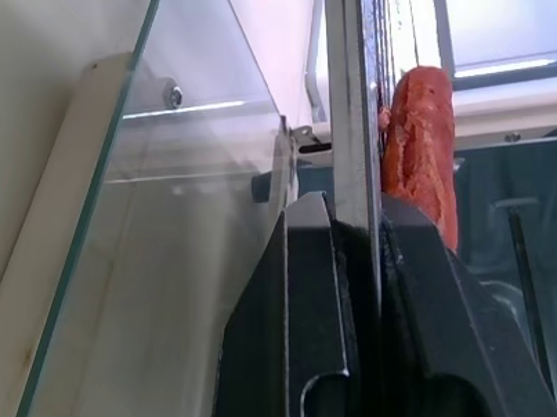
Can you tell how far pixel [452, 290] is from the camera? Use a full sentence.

Seen from the camera, pixel [452, 290] lies at a depth of 6.6 centimeters.

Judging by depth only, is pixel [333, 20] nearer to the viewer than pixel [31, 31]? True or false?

True.

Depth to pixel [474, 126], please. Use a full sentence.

The depth of pixel [474, 126] is 30.1 centimeters.

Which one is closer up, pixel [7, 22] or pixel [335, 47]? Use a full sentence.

For pixel [7, 22] versus pixel [335, 47], closer to the camera is pixel [335, 47].

